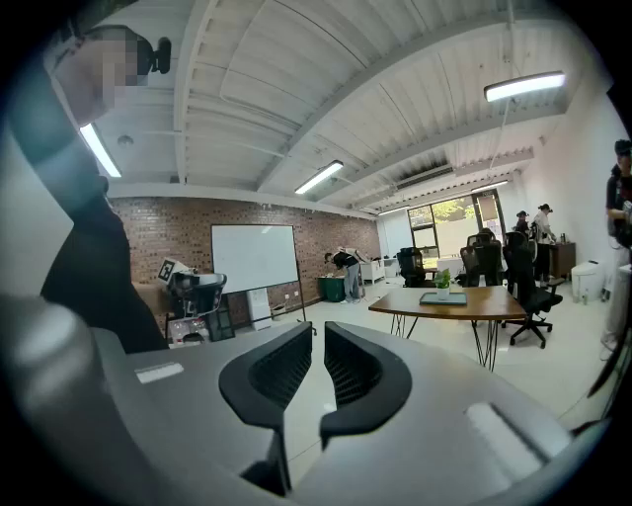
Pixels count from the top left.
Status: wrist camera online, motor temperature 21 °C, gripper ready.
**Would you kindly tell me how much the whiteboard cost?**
I'm afraid the photo doesn't show what the whiteboard cost, so I can't tell.

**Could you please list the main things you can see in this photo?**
I can see a black two-jaw gripper, a table with a small plant on it, office chairs, a whiteboard, several people, windows and ceiling lights.

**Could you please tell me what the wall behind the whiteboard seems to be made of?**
Brick

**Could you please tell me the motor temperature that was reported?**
21 °C

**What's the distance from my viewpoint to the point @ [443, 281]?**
0.85 m

